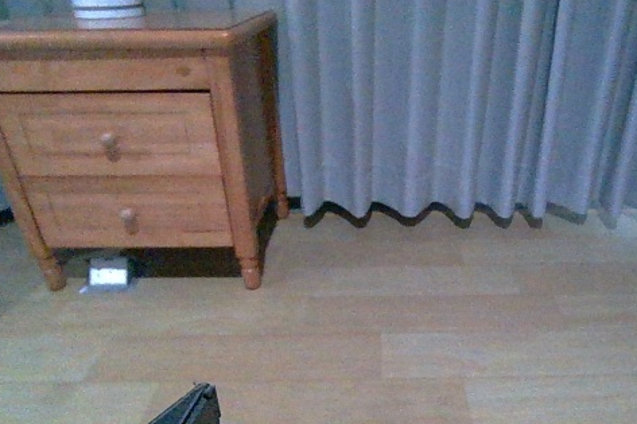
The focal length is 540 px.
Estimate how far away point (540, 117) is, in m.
1.254
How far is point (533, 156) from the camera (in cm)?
131.9
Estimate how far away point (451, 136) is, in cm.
129.9
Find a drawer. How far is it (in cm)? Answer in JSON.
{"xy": [70, 133], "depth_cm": 92.4}
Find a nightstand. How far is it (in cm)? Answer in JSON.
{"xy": [129, 129], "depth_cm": 92.3}
